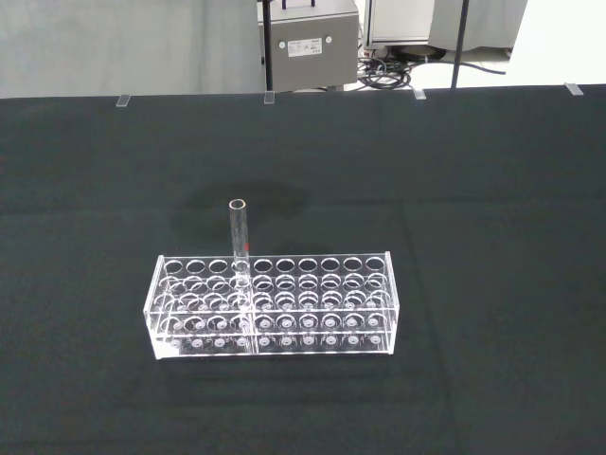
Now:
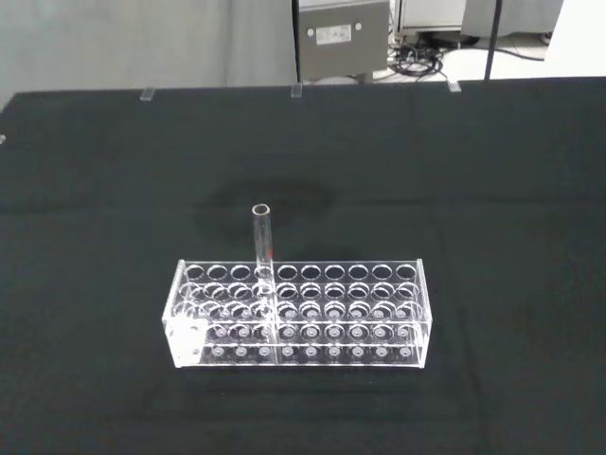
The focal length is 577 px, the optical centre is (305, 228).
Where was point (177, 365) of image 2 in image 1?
[157, 356]
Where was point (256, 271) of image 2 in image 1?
[233, 265]
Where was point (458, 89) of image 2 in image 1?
[424, 97]
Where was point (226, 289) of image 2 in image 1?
[204, 283]
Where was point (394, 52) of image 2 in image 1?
[364, 66]
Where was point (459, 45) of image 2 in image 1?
[426, 59]
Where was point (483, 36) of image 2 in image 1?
[449, 49]
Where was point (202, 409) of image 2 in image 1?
[182, 396]
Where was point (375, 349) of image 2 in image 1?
[347, 337]
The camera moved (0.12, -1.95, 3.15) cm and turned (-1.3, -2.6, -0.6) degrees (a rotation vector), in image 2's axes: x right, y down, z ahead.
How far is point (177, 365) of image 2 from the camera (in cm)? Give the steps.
In image 1: (157, 356)
Lens distortion: small
With the camera's turn undone = (157, 356) rotated by (1.3, 2.6, 0.6) degrees = (184, 340)
Shift in y = 340 - 365 = -25 px
Pixels from centre = 340 - 228 = 112 px
Depth = (focal length · move down - pixels from centre · move ahead) / shift = (577 · (-1.95) - 112 · 3.15) / (-25) = (-1125.15 - 352.8) / (-25) = -1477.95 / (-25) = 59.1 cm
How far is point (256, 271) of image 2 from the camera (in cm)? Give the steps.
In image 1: (233, 265)
Lens distortion: small
With the camera's turn undone = (233, 265) rotated by (1.3, 2.6, 0.6) degrees = (259, 251)
Shift in y = 251 - 271 = -20 px
Pixels from centre = 251 - 228 = 23 px
Depth = (focal length · move down - pixels from centre · move ahead) / shift = (577 · (-1.95) - 23 · 3.15) / (-20) = (-1125.15 - 72.45) / (-20) = -1197.6 / (-20) = 59.9 cm
